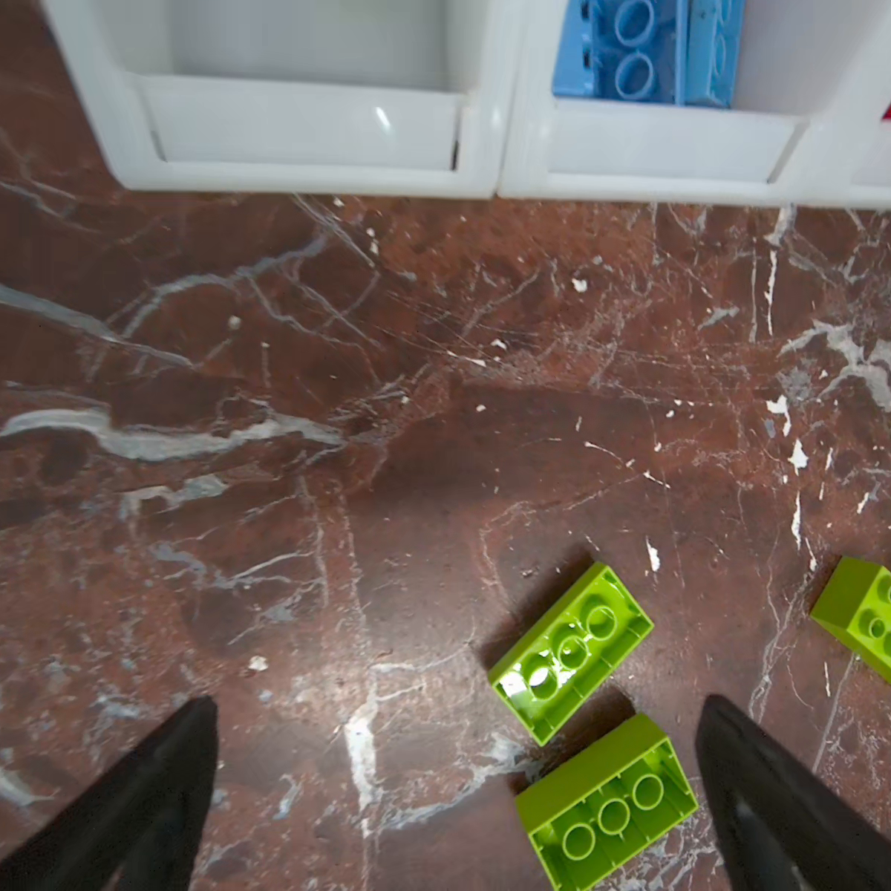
### Sharing only one half of the picture, right or left, which half would mostly show the lime green lego at x=618, y=796?
right

### To slide the blue lego at x=718, y=47 to the nearest side edge of the photo, which way should it move, right or left?
right

